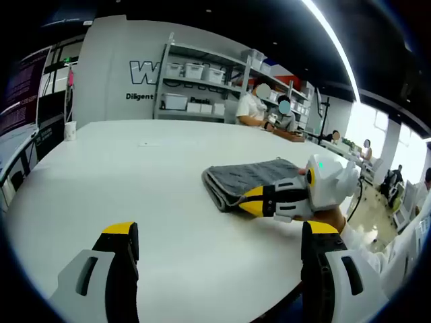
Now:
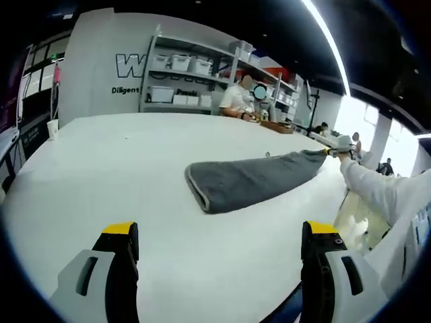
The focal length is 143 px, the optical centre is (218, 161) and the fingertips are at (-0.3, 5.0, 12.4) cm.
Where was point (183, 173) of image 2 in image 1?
[200, 176]
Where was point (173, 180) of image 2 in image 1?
[188, 183]
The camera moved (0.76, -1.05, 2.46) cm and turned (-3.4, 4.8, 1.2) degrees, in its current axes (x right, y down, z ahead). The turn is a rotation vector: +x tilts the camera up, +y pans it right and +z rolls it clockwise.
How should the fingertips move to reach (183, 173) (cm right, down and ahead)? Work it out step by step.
Same point in image 1: (200, 176)
Lens distortion: small
Without the rotation = (200, 176) rotated by (3.4, -4.8, -1.2) degrees = (188, 168)
Disparity in x = 188 - 183 = 5 px, too small to triangulate
Depth ~ 33.5 cm
Right of the camera ~ -8.4 cm
Down from the camera ~ 2.9 cm
Offset = (right, down, depth) - fingertips = (-8.4, 2.9, 33.5) - (-0.3, 5.0, 12.4) = (-8.1, -2.1, 21.1) cm
Is that point where the fingertips would close? no
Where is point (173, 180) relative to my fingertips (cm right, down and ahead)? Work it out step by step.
Same point in image 1: (188, 183)
Lens distortion: small
Without the rotation = (188, 183) rotated by (3.4, -4.8, -1.2) degrees = (176, 176)
Disparity in y = 176 - 180 = -4 px, too small to triangulate
Depth ~ 30.6 cm
Right of the camera ~ -10.0 cm
Down from the camera ~ 4.0 cm
Offset = (right, down, depth) - fingertips = (-10.0, 4.0, 30.6) - (-0.3, 5.0, 12.4) = (-9.7, -1.0, 18.2) cm
Is that point where the fingertips would close? no
